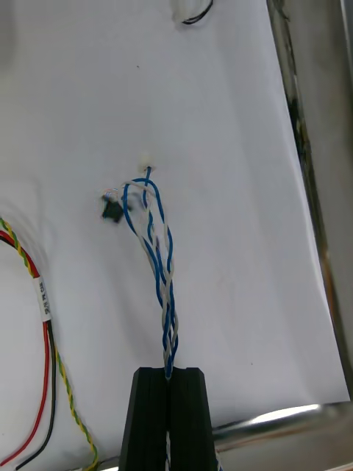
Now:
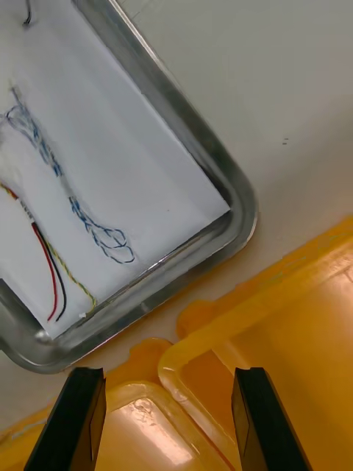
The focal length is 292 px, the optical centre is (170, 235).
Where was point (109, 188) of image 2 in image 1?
[196, 313]
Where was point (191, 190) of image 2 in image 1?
[305, 354]
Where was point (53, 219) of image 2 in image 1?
[83, 324]
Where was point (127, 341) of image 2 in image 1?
out of view
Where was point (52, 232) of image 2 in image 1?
[73, 341]
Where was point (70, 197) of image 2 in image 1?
[127, 303]
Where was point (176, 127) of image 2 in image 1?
[327, 271]
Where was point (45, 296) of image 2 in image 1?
[14, 427]
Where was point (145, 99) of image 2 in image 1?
[305, 218]
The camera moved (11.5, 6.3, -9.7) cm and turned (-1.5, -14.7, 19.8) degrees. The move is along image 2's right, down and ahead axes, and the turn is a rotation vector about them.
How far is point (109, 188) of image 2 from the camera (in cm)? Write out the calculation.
Match in image 1: (196, 313)
Lens distortion: small
Corrected for the turn = (196, 313) rotated by (1.5, 14.7, -19.8) degrees = (299, 282)
Shift in x = 299 - 109 = 190 px
Pixels from centre = 299 - 170 = 129 px
Depth = (focal length * move right - pixels from centre * move ahead) / shift = (292 * 11.5 - 129 * (-9.7)) / 190 = (3358 - (-1251.3)) / 190 = 4609.3 / 190 = 24.3 cm
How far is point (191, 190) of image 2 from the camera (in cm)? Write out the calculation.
Match in image 1: (305, 354)
Lens distortion: small
Corrected for the turn = (305, 354) rotated by (1.5, 14.7, -19.8) degrees = (448, 291)
Shift in x = 448 - 191 = 257 px
Pixels from centre = 448 - 170 = 278 px
Depth = (focal length * move right - pixels from centre * move ahead) / shift = (292 * 11.5 - 278 * (-9.7)) / 257 = (3358 - (-2696.6)) / 257 = 6054.6 / 257 = 23.6 cm
